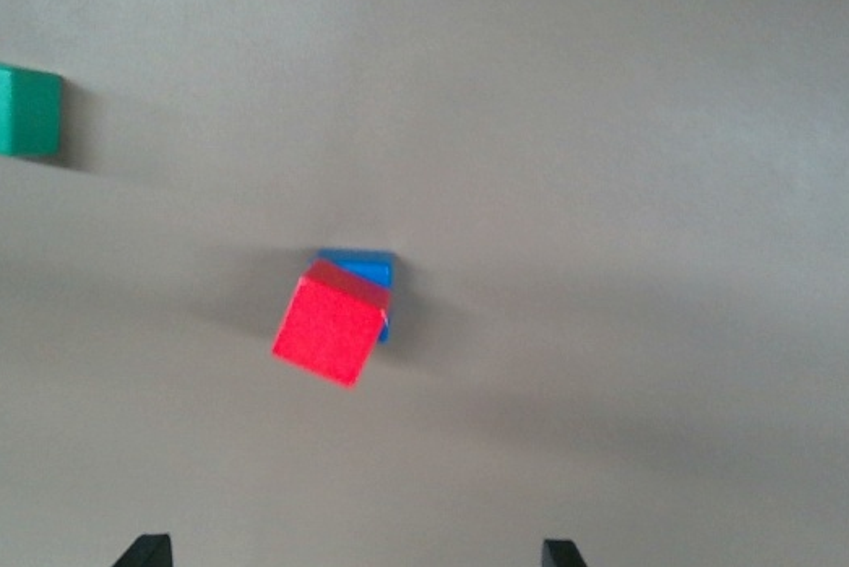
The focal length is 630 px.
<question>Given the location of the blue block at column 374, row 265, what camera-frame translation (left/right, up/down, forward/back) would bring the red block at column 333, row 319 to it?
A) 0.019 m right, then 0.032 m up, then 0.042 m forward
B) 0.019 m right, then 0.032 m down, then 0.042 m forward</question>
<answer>A)</answer>
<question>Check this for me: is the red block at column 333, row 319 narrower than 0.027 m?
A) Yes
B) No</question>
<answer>B)</answer>
